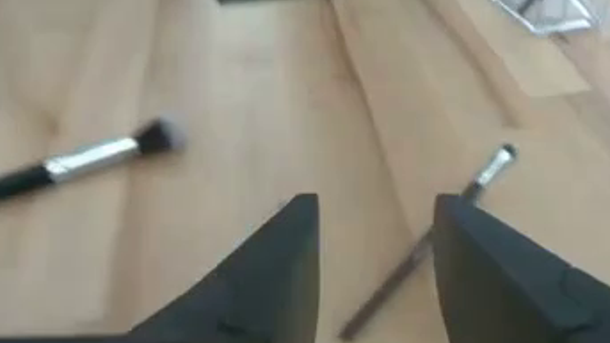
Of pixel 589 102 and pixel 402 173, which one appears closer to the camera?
pixel 402 173

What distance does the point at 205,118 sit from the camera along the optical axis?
0.34m

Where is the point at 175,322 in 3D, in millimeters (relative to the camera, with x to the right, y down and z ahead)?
(-13, 16, 62)

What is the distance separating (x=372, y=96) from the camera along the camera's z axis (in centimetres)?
34.7

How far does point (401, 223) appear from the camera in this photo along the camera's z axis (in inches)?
10.80

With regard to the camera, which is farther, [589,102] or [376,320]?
[589,102]

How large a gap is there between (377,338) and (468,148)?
0.403 feet

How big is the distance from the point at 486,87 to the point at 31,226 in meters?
0.26

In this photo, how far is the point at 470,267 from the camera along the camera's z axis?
86 millimetres

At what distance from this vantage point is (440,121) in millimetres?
325

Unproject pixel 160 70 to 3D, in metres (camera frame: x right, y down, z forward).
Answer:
(-0.096, -0.068, 0.387)

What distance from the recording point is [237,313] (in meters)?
0.06

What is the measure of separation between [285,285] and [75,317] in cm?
21.1

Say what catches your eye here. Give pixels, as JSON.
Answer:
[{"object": "thin brush", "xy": [424, 244]}]

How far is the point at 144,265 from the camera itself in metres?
0.27

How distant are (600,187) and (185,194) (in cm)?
20.6

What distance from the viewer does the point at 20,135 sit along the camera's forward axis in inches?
13.67

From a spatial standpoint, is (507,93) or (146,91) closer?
(507,93)
